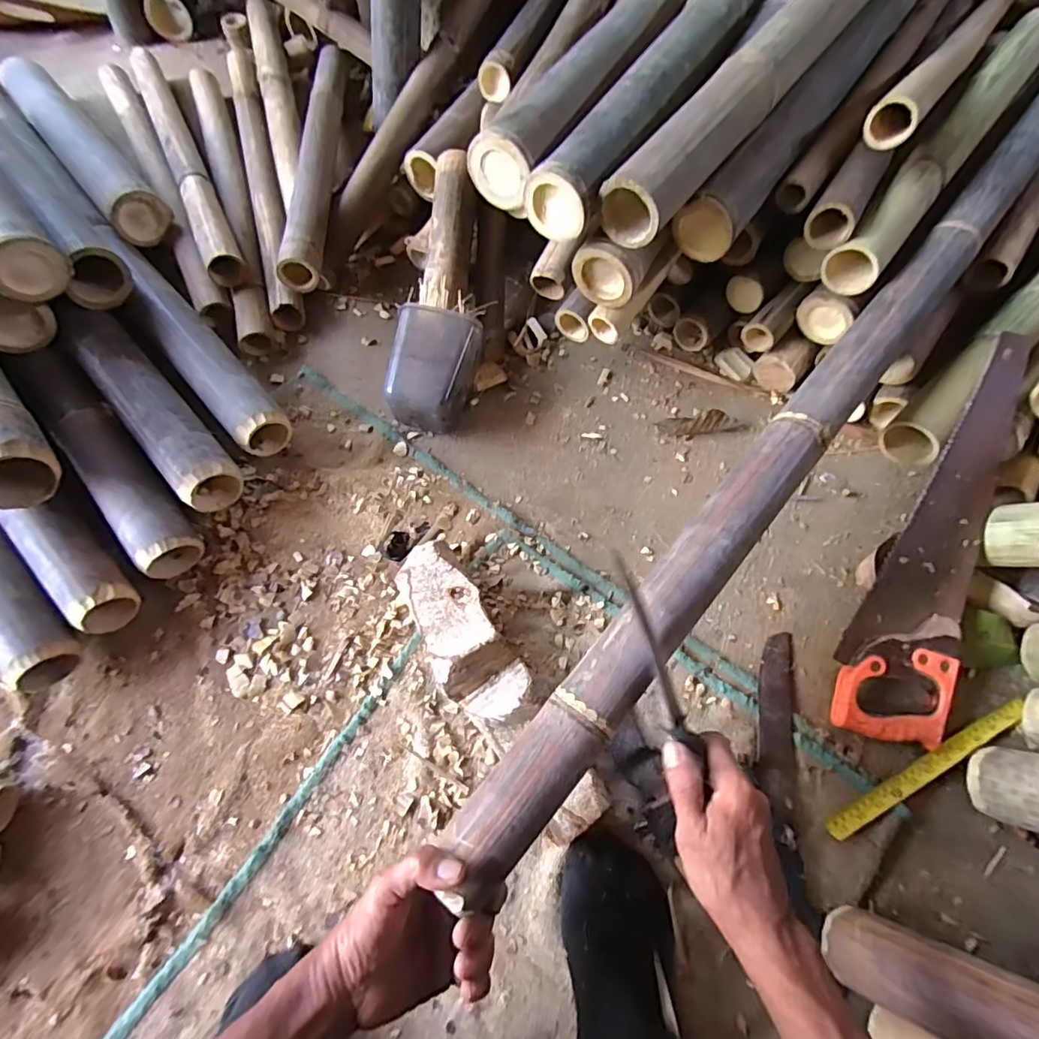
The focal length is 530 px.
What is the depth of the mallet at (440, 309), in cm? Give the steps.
Opposite edges: (464, 152), (407, 427)
Actual size ≈ 39.2 cm
Size in pixels = √((464 − 407)² + (427 − 152)²) = 281 px
Distance = focal length × actual size / size in pixels = 530 × 39.2 / 281 = 73.9 cm
